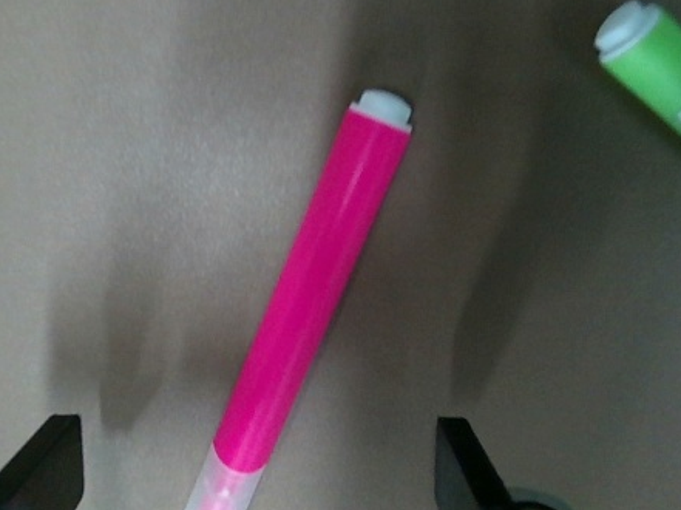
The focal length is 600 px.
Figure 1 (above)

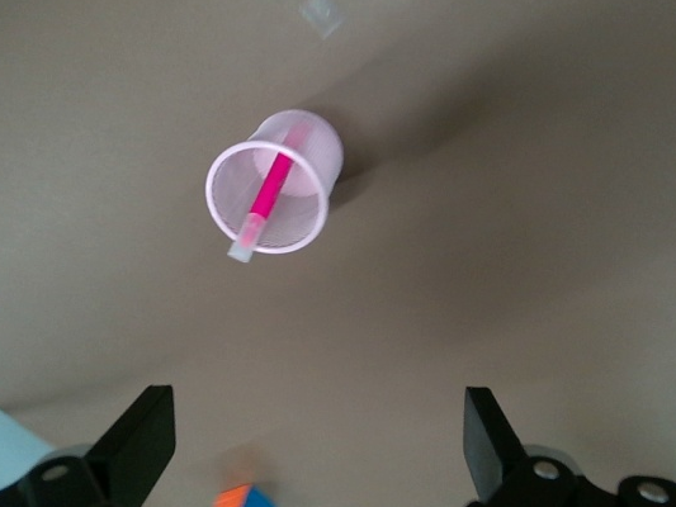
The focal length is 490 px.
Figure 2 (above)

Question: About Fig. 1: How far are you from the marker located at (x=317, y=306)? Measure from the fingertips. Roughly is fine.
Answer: 5 centimeters

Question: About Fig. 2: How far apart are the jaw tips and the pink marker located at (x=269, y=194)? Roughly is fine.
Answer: 19 centimeters

